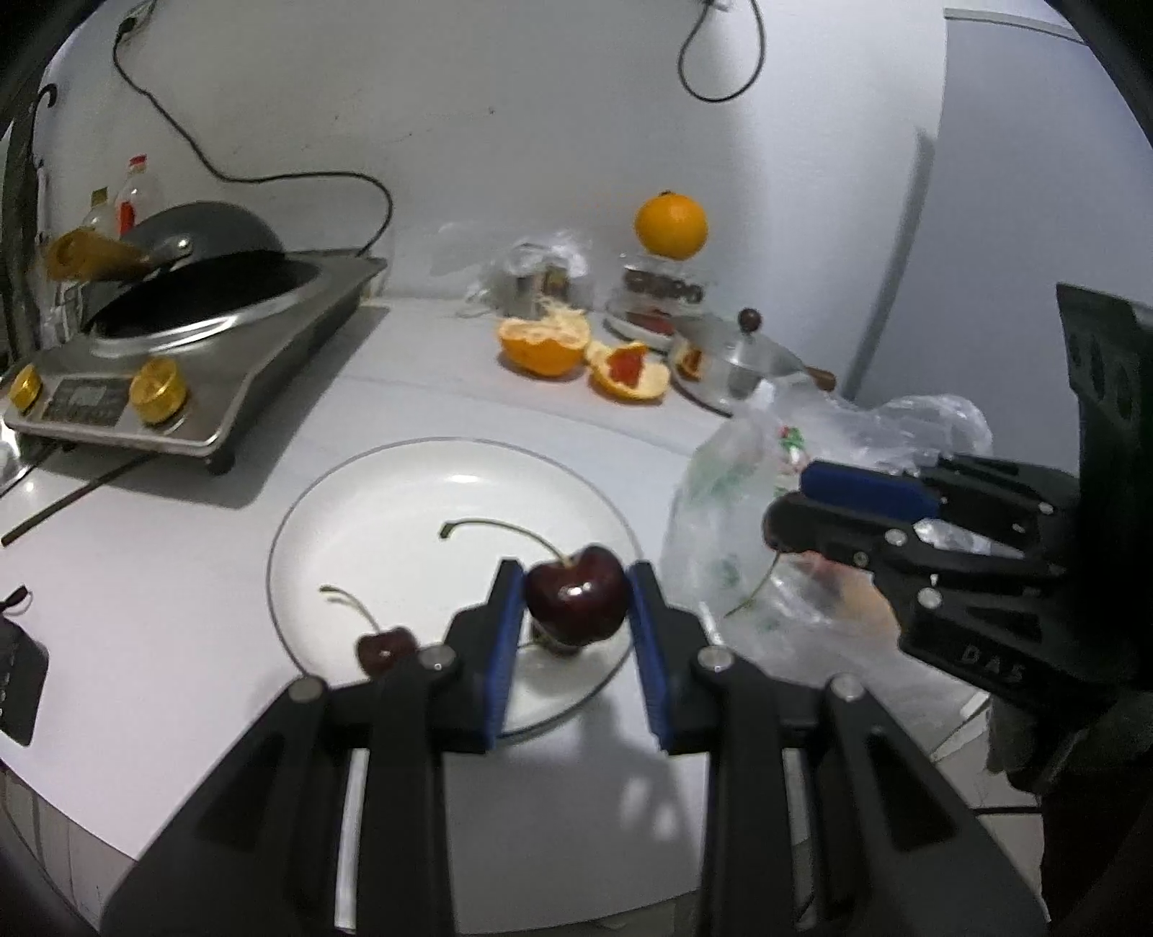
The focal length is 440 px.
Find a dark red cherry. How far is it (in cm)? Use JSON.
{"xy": [575, 604], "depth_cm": 10.9}
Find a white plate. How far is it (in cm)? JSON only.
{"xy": [404, 505], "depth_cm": 24.6}
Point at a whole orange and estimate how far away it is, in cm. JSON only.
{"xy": [671, 225], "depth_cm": 47.8}
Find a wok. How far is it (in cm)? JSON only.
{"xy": [210, 293], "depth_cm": 27.6}
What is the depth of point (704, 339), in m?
0.449
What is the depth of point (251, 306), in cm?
26.7
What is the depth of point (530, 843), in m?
0.124
